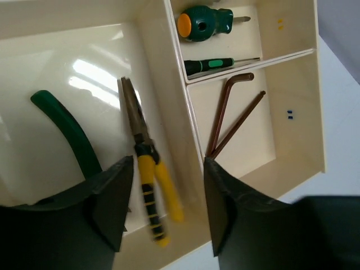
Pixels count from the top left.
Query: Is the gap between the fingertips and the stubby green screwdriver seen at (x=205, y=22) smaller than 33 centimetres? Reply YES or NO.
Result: YES
